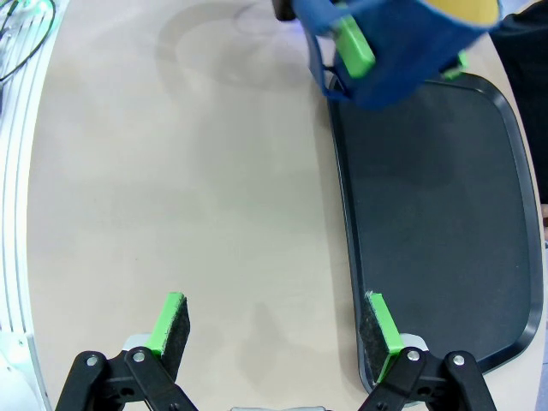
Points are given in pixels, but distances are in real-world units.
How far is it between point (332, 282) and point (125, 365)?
0.638ft

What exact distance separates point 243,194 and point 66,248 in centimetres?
17.1

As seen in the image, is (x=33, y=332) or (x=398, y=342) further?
(x=33, y=332)

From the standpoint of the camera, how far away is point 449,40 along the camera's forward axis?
109mm

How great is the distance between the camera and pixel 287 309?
0.250 meters

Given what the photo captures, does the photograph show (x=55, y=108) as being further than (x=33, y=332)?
Yes

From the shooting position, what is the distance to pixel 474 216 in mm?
281

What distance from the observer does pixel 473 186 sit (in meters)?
0.286

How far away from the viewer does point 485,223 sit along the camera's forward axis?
0.925ft

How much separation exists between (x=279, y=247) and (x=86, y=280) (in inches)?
6.83

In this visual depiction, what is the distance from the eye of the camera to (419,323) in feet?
0.844

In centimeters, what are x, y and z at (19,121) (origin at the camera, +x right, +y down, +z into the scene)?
(-27.8, -9.9, 24.3)

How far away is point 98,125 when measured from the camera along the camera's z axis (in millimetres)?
254

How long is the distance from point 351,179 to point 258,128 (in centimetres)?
9.5

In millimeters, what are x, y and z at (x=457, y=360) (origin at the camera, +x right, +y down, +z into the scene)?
(67, 54, 91)

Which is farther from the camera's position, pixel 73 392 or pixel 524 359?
pixel 524 359

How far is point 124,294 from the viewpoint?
23.6cm

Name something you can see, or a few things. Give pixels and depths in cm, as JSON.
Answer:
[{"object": "mug", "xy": [385, 51], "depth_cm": 13.3}]
